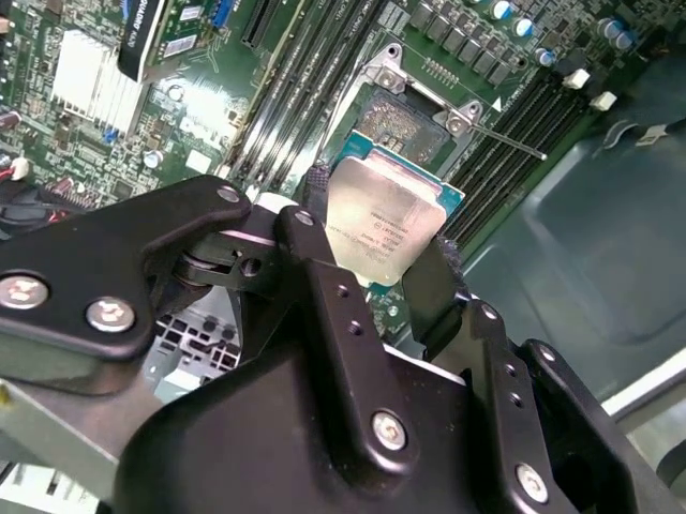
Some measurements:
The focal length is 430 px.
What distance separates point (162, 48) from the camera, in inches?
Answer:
6.7 in
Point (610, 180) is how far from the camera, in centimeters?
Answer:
21.7 cm
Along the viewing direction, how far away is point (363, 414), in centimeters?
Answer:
6.2 cm
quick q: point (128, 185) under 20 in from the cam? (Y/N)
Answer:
Y
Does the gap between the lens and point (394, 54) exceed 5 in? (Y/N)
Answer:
Y
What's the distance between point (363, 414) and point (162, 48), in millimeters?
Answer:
170 mm
